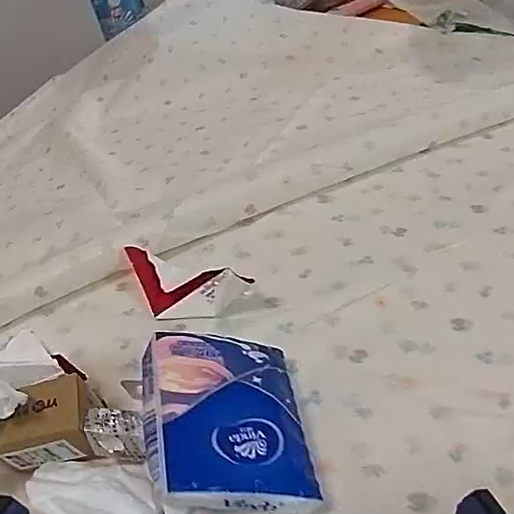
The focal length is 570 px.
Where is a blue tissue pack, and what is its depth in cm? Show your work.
Pixel: (221, 423)
Endpoints: (143, 423), (300, 423)
Apparent size = 300 - 143 = 157 px
Real size ≈ 5.5 cm
Depth = focal length × real size / apparent size = 570 × 5.5 / 157 = 20.0 cm
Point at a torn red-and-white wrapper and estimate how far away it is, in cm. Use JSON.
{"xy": [180, 293], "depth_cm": 28.8}
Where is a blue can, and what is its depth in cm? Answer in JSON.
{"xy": [118, 3], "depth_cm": 62.8}
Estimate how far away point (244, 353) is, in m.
0.220
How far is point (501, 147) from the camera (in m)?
0.324
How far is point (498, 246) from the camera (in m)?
0.264
